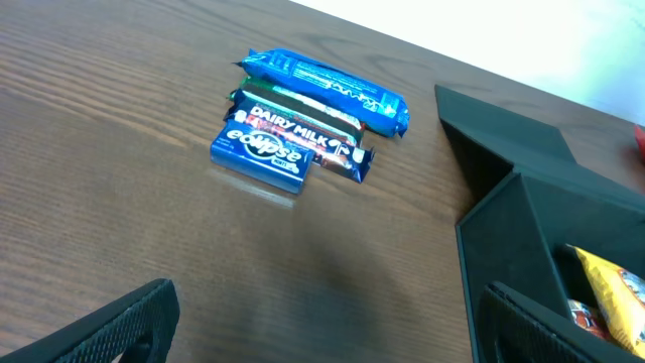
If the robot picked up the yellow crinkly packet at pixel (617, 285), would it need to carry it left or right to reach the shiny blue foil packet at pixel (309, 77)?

left

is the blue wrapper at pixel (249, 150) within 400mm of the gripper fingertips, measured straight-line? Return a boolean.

True

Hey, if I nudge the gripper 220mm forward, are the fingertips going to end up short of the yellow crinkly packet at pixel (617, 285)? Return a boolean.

False

